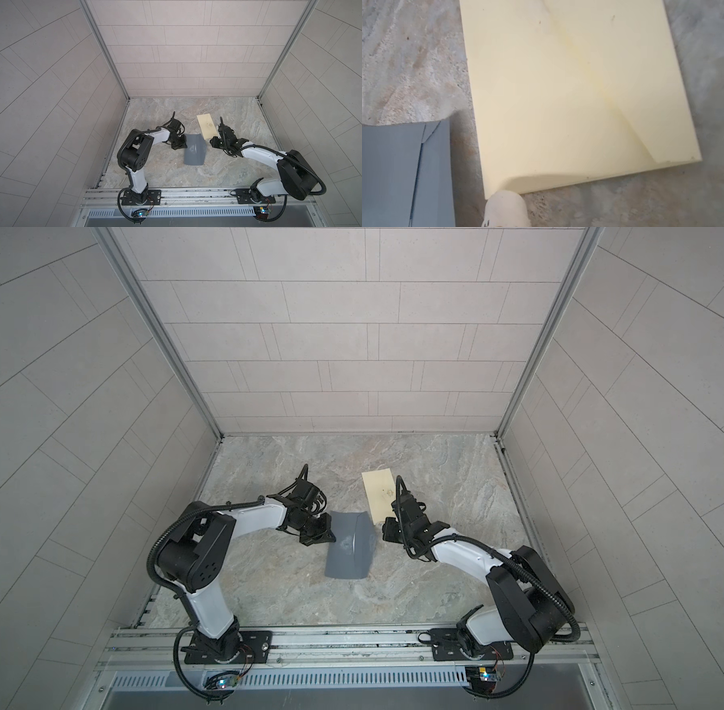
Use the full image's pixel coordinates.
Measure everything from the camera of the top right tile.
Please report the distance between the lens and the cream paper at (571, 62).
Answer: 15.6 cm
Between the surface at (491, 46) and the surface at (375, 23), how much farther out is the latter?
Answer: 4.9 cm
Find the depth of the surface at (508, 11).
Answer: 17.7 cm
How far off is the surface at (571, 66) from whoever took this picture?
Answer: 15.5 cm
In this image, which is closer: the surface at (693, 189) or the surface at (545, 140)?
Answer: the surface at (693, 189)
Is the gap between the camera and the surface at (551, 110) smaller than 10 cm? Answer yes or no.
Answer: no
